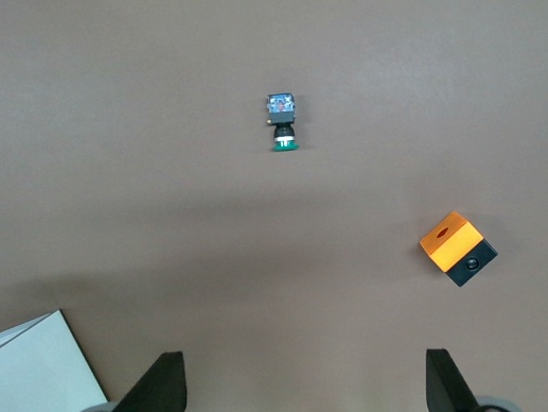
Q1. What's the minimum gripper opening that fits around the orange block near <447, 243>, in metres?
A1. I'd estimate 0.069 metres.

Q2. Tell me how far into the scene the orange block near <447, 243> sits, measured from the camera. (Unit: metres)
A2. Looks like 0.559 metres.

